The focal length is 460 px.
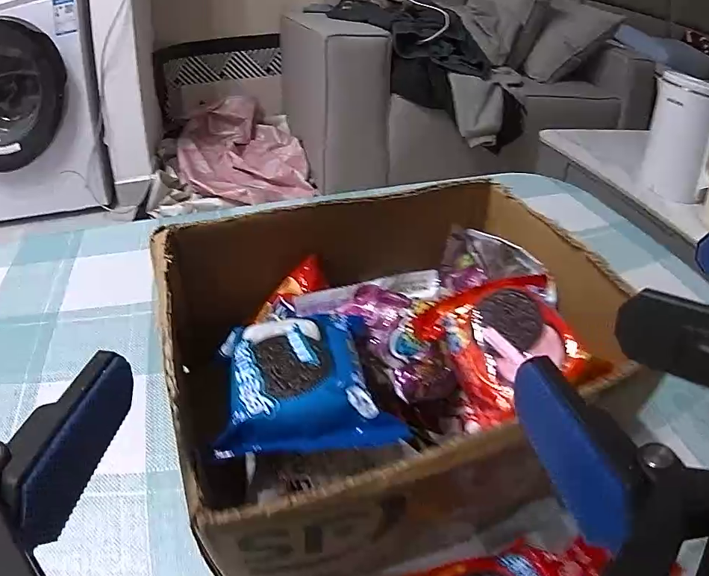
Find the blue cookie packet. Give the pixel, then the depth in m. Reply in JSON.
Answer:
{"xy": [298, 383], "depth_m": 0.182}

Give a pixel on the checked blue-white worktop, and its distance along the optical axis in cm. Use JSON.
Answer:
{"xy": [37, 293], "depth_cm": 37.9}

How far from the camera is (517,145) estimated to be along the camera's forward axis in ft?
5.482

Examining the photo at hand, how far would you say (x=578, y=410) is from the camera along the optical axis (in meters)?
0.088

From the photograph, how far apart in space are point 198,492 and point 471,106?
1.557 metres

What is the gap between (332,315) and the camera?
0.231 metres

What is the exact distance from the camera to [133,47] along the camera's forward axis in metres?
1.241

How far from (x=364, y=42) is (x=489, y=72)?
0.580 meters

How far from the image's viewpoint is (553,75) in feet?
5.910

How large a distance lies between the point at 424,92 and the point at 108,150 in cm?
111.7

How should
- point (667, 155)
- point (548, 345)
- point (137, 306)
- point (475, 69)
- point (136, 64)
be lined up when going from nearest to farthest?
point (548, 345) < point (137, 306) < point (667, 155) < point (136, 64) < point (475, 69)

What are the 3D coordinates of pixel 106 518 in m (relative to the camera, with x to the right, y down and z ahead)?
(-0.144, 0.146, 0.223)

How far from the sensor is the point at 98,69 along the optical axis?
1232 mm

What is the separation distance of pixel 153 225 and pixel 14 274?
0.175m

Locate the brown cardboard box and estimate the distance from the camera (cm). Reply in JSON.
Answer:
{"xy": [336, 539], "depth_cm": 15.6}

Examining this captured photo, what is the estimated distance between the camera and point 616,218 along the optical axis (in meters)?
0.523

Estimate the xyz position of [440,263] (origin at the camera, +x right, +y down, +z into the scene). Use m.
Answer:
(0.062, -0.017, 0.327)

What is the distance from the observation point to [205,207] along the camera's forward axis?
139.9 cm

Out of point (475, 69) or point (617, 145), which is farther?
point (475, 69)

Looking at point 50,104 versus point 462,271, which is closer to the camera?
point 462,271
